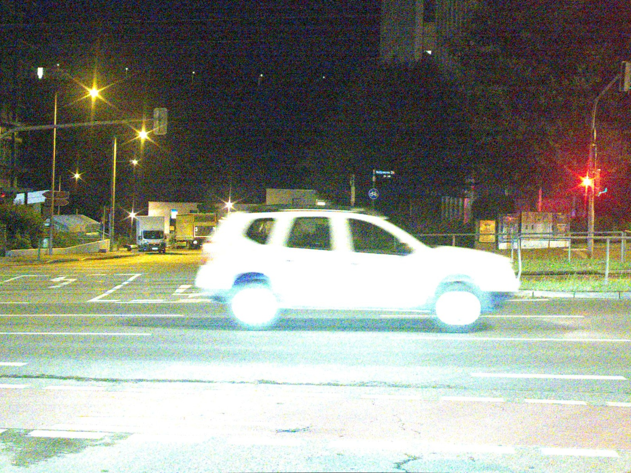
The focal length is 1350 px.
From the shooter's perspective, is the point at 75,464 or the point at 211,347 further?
the point at 211,347

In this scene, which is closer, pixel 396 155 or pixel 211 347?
pixel 211 347

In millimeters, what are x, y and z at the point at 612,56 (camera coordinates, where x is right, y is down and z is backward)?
(11540, -6974, -52431)

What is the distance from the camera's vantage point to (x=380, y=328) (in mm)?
18380

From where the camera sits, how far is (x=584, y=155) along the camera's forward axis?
5076 centimetres

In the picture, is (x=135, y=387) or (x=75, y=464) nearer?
(x=75, y=464)

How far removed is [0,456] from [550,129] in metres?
44.1

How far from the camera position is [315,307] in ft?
58.4

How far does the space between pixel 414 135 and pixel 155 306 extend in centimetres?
3648

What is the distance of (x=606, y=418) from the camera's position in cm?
1086

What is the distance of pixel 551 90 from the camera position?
52.1 meters

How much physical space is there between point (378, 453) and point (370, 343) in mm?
7500

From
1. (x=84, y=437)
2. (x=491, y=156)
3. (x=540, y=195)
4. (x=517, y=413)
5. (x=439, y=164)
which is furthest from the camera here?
(x=540, y=195)

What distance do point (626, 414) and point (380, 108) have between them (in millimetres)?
48297

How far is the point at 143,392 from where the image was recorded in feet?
38.8

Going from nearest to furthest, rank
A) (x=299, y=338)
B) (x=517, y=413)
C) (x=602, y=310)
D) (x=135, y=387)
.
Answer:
(x=517, y=413) < (x=135, y=387) < (x=299, y=338) < (x=602, y=310)

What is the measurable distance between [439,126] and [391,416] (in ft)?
157

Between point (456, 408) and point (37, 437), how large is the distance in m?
3.61

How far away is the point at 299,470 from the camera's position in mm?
8299

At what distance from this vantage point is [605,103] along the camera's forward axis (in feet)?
170

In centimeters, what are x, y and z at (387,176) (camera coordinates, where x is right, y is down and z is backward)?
(296, -244, -5524)

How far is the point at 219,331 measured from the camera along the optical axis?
58.7ft

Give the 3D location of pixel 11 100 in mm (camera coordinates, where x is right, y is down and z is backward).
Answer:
(-16764, -7427, -74578)
